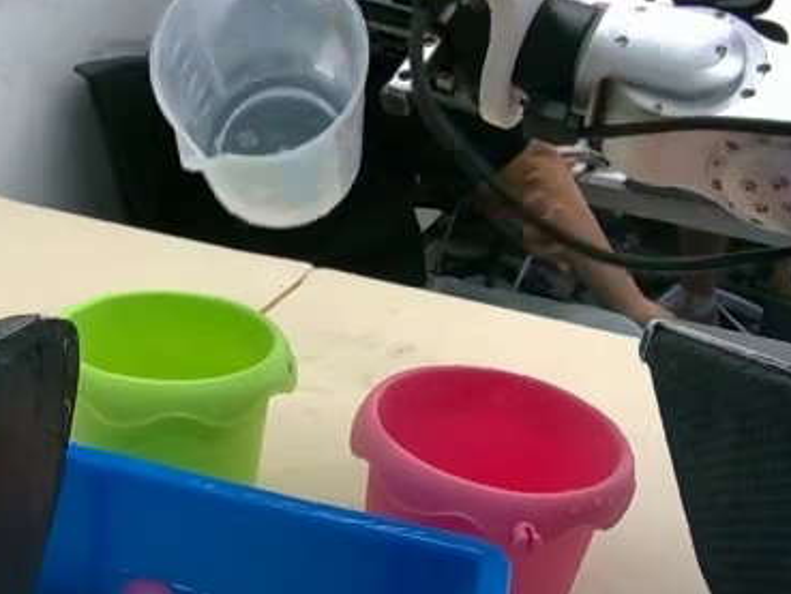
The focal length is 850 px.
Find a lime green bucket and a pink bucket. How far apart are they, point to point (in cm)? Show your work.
Lime green bucket: at (185, 412), depth: about 33.8 cm
Pink bucket: at (496, 455), depth: about 37.6 cm
Difference in the image plane: about 13.4 cm
Depth difference = 37.6 - 33.8 = 3.8 cm
Distance = sqrt(difference in the image plane^2 + depth difference^2) = sqrt(13.4^2 + 3.8^2) = 13.9 cm
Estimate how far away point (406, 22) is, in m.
0.35
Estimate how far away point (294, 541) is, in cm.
29.3
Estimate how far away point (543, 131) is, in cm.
34.6
